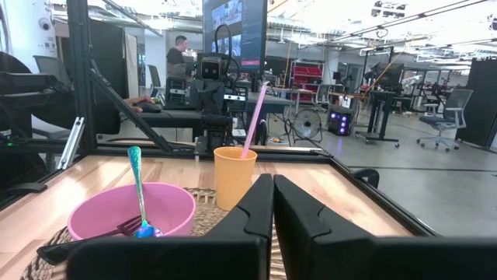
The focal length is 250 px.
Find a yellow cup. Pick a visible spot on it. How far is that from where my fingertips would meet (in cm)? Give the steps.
Where the fingertips would meet: at (274, 184), depth ≈ 10.9 cm
Yellow cup: at (234, 167), depth ≈ 43.7 cm
Forward = object depth - fingertip depth = 43.7 - 10.9 = 32.8 cm
Right of the fingertips ≈ -3.8 cm
Down from the fingertips ≈ 2.6 cm
Total distance = sqrt(forward^2 + right^2 + down^2) = sqrt(32.8^2 + (-3.8)^2 + 2.6^2) = 33.1 cm
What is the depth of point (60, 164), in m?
0.618
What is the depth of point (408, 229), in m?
0.466
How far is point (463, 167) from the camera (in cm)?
398.1
